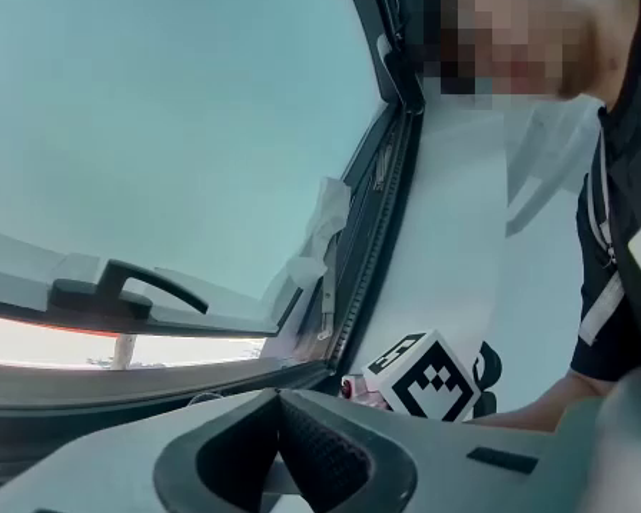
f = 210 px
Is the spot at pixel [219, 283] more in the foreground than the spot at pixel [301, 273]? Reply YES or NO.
YES
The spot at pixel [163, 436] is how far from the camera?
About 4.4 cm
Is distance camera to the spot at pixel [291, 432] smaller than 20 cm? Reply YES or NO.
YES
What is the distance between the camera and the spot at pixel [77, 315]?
About 12.7 cm
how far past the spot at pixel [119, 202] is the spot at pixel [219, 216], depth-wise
About 13.0 cm
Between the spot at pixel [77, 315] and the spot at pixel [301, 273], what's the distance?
About 40.7 cm
